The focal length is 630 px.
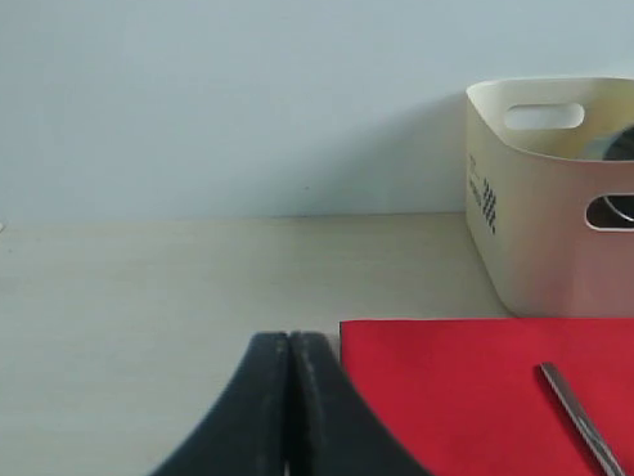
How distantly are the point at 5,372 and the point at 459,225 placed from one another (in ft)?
1.487

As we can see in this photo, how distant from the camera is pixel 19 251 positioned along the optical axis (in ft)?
2.134

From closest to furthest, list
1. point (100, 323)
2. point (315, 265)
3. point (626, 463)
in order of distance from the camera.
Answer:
point (626, 463) → point (100, 323) → point (315, 265)

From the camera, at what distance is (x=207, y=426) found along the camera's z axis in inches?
3.29

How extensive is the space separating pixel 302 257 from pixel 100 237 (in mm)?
224

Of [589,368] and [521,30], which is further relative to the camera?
[521,30]

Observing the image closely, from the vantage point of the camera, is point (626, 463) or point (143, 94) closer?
point (626, 463)

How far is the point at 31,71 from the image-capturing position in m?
0.636

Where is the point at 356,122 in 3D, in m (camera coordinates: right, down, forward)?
(0.042, -0.121, 0.662)

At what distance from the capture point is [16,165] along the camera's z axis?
0.680 metres

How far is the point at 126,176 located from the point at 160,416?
1.087 ft

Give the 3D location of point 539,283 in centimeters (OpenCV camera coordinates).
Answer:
(17.3, 3.5, 50.6)

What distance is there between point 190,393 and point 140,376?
0.149ft

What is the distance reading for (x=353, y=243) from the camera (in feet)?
2.144

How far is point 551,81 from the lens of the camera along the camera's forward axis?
0.641 metres

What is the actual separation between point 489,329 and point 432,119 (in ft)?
0.839

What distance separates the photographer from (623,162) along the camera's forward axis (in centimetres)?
44.0

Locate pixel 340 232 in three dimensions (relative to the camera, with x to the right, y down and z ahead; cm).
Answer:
(2.5, -0.6, 68.0)

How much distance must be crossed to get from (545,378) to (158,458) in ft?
0.847

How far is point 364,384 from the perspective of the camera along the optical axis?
0.412m

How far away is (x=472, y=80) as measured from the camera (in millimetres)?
641

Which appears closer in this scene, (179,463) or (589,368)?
(179,463)

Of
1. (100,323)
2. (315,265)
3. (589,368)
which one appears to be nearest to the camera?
(589,368)
